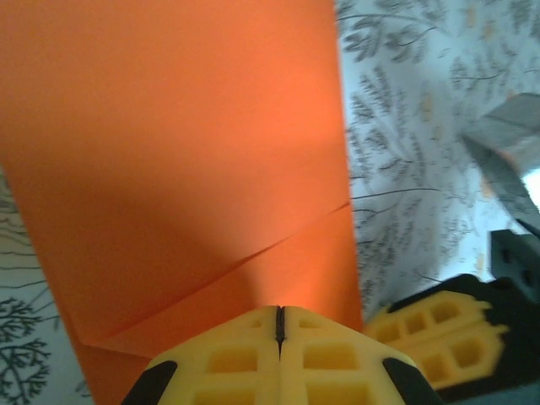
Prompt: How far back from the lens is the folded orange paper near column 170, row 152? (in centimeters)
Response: 8.0 cm

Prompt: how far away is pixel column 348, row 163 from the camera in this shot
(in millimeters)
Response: 126 mm

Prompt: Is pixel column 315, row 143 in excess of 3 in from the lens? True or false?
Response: true

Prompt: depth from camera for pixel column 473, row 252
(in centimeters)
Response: 22.6 cm

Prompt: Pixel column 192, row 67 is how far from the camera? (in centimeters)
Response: 8.1 cm

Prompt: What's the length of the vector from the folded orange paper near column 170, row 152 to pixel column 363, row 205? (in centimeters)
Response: 8.4 cm

